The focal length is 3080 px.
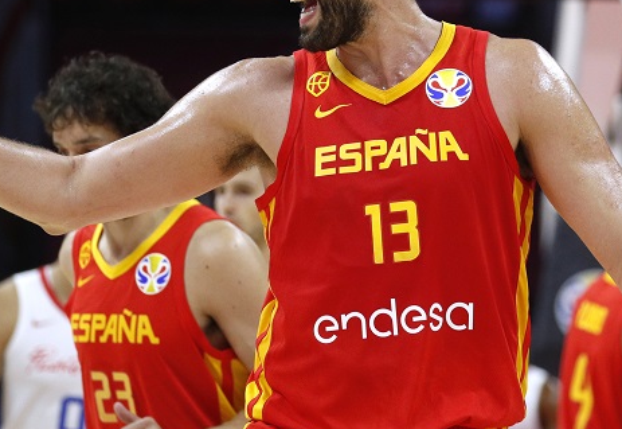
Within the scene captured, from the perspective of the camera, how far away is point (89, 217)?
7.32 m

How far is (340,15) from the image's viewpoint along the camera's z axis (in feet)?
23.5

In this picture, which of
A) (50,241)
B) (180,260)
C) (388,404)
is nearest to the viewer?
(388,404)

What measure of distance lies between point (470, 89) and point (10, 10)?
27.1 m

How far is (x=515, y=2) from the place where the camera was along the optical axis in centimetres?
3186

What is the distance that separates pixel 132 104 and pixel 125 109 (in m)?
0.06

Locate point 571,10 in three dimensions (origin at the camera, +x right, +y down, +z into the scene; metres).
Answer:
(1.99, -1.56, 23.59)

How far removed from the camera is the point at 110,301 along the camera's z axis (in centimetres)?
905

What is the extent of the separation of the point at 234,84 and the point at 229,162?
0.64 ft

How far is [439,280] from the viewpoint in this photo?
269 inches

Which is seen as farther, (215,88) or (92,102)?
(92,102)

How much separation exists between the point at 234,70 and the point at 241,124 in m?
0.19

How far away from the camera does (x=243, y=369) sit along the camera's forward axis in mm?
8936

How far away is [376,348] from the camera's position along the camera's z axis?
683 cm

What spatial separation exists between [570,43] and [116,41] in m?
9.15

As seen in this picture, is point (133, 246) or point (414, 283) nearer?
point (414, 283)

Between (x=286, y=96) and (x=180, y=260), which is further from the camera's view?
(x=180, y=260)

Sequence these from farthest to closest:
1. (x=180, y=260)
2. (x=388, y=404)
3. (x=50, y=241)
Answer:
(x=50, y=241) → (x=180, y=260) → (x=388, y=404)

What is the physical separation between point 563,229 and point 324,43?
15.7 meters

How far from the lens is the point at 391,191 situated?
270 inches

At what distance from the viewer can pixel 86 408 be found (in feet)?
30.6

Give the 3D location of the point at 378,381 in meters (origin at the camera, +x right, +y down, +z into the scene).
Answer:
(0.15, 0.37, 6.82)

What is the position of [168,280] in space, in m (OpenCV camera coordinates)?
(-0.41, 0.19, 8.98)
